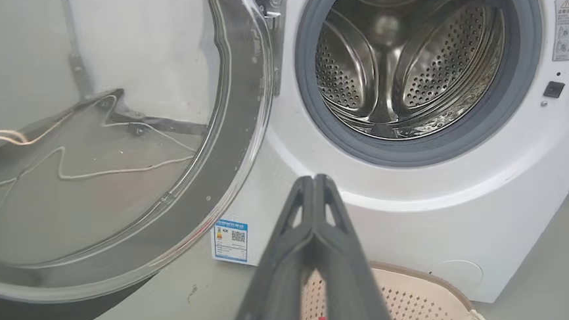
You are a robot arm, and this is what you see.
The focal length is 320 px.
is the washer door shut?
no, it's swung open to the left.

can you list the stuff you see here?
there's a white washing machine with a metal drum, a round see-through door, a blue and white label, a light-coloured basket with holes, a pale cord and a dark gripper.

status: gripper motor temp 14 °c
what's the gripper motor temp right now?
14 °c

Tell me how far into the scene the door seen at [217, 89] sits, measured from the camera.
around 35.9 cm

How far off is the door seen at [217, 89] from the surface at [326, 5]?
around 20.0 cm

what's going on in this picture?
a gripper is pointed at a white front-loading washing machine with its round door hanging open and a basket sitting below it.

